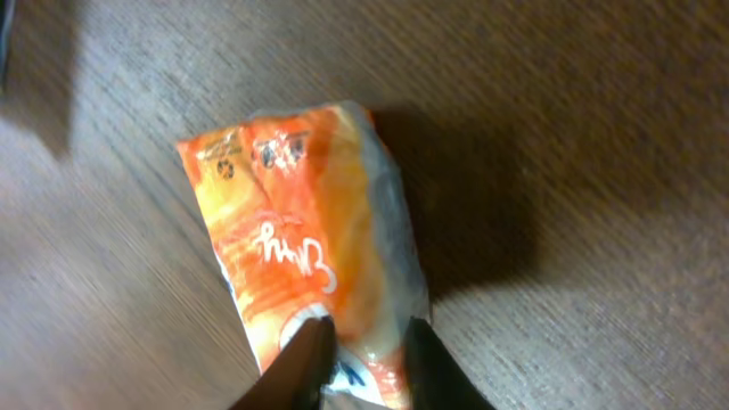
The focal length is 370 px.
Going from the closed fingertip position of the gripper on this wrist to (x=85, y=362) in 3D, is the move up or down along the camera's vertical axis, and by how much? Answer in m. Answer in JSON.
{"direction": "down", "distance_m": 0.049}

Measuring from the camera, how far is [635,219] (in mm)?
83

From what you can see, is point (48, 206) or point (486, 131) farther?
point (48, 206)

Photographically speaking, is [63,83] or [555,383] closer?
[555,383]

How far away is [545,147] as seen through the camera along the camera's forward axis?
86 mm

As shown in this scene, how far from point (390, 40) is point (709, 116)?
70 millimetres

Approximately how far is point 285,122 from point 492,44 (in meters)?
0.051

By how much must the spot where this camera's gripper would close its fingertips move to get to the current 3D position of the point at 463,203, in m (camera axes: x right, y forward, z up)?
(0.027, 0.002, 0.035)

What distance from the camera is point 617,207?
0.084m

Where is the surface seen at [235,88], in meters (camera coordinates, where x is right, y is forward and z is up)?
(-0.039, 0.115, 0.036)

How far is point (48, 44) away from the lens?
0.142 meters

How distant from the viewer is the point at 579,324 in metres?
0.093

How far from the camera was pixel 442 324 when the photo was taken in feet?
0.353

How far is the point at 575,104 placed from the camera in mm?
82

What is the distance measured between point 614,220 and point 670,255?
0.014 meters

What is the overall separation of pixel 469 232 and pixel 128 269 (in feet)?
0.473

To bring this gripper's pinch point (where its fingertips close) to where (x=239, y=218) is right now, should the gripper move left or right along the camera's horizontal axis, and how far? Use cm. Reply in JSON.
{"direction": "left", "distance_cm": 3.0}

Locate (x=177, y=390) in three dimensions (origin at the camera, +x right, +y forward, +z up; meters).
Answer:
(-0.084, 0.167, -0.085)

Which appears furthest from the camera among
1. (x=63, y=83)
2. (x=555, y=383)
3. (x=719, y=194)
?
(x=63, y=83)

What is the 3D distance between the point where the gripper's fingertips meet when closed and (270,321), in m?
0.024

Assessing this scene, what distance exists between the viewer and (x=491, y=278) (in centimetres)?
9.9

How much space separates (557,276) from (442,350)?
1.55 inches

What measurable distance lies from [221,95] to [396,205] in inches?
2.78

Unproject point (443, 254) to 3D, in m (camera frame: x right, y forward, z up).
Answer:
(0.023, 0.102, -0.014)

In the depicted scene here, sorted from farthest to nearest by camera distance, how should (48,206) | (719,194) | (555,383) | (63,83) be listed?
(48,206), (63,83), (555,383), (719,194)

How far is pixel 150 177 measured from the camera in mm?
139

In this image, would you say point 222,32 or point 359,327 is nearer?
point 359,327
